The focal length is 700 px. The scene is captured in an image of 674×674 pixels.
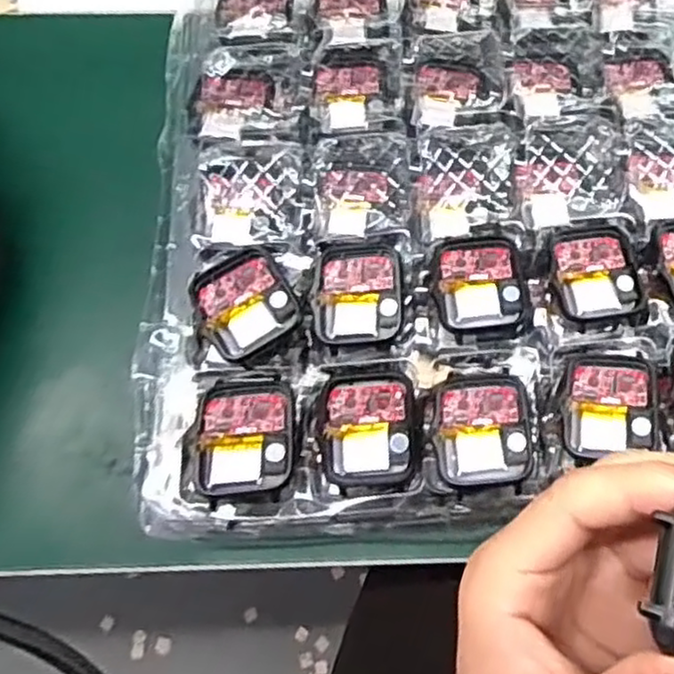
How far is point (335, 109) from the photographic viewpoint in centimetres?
34.1

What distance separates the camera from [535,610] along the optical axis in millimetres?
212

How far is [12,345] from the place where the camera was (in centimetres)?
38.6

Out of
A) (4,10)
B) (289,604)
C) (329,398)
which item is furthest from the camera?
(289,604)

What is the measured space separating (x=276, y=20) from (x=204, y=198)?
0.342ft

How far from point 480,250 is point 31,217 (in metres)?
0.238

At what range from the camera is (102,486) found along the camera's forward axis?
36.9cm

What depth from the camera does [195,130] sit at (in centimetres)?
34.4

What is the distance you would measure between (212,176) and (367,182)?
71 mm

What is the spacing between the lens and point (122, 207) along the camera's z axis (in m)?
0.438

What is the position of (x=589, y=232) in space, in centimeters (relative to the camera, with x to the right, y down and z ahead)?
(11.1, -4.6, 29.1)

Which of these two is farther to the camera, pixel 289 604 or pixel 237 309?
pixel 289 604

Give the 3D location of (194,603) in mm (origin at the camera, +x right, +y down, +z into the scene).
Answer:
(-172, 345, 1064)

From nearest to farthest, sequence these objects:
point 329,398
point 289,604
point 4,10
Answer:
point 329,398 < point 4,10 < point 289,604

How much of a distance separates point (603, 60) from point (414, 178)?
0.375ft

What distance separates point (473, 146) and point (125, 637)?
94.1 centimetres

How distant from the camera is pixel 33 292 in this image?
1.290 ft

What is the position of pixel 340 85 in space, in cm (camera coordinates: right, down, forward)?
(0.3, -12.6, 34.3)

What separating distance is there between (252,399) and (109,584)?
849mm

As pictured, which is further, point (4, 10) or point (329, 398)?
point (4, 10)

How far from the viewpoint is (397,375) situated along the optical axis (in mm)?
292

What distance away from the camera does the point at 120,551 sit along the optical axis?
360 mm

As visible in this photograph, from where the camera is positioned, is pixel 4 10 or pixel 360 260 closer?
pixel 360 260
